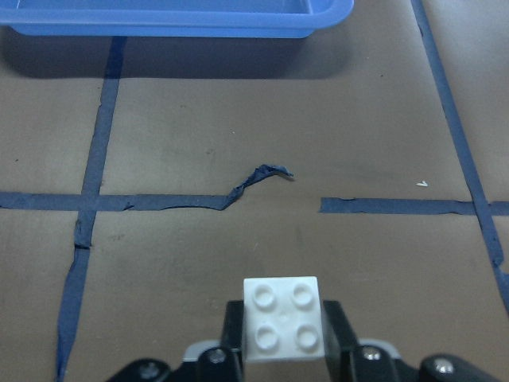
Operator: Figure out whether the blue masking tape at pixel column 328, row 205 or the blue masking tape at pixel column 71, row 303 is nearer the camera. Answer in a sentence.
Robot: Of the two, the blue masking tape at pixel column 71, row 303 and the blue masking tape at pixel column 328, row 205, the one nearest the camera is the blue masking tape at pixel column 71, row 303.
